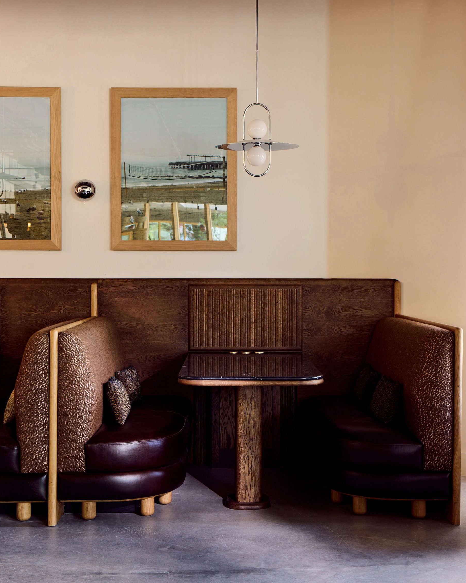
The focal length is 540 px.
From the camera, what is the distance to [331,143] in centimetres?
402

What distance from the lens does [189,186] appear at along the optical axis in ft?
13.1

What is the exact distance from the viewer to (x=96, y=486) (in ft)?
9.47

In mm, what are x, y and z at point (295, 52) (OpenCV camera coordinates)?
(462, -1761, 3991)

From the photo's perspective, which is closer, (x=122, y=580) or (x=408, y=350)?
(x=122, y=580)

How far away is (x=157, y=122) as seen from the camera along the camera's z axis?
13.1 feet

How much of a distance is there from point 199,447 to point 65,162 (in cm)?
232

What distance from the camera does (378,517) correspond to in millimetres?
3054

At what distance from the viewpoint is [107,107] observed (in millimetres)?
3998

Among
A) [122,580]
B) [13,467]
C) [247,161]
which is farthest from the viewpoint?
[247,161]

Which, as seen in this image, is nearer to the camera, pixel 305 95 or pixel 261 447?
pixel 261 447

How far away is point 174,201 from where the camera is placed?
158 inches

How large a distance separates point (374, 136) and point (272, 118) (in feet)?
2.49

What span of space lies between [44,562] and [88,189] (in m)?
2.49

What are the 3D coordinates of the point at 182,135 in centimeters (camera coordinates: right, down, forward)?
(-37, -114, 398)

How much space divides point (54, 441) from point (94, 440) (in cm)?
21

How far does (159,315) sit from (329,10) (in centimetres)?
257

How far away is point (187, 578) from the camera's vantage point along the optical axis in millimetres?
2406

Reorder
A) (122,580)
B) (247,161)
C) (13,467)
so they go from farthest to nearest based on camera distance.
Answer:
(247,161)
(13,467)
(122,580)

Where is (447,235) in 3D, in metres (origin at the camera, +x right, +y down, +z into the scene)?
(1.55, -0.41, 3.94)

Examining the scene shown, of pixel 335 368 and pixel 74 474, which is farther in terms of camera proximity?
pixel 335 368

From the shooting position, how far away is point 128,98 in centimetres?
397

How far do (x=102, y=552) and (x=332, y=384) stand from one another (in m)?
2.04
